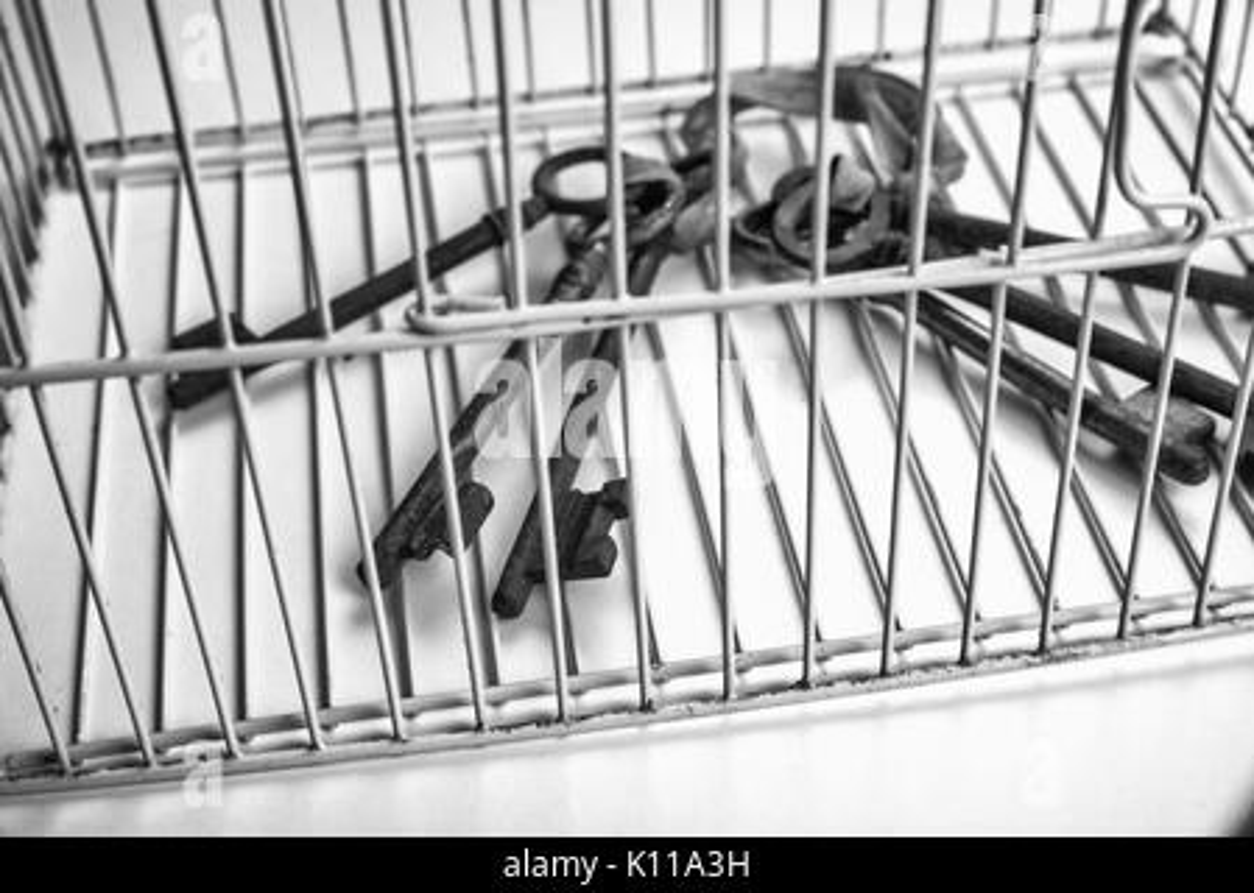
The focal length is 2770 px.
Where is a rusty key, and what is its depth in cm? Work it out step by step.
Position in the image: (344, 302)
Opposite edges: (168, 392), (546, 207)
Size in pixels = √((546 − 168)² + (392 − 207)²) = 421 px
Actual size ≈ 8.5 cm
Distance from the camera = focal length × actual size / size in pixels = 2770 × 8.5 / 421 = 55.9 cm
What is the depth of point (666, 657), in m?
0.506
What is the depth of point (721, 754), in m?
0.496
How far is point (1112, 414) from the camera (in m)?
0.529
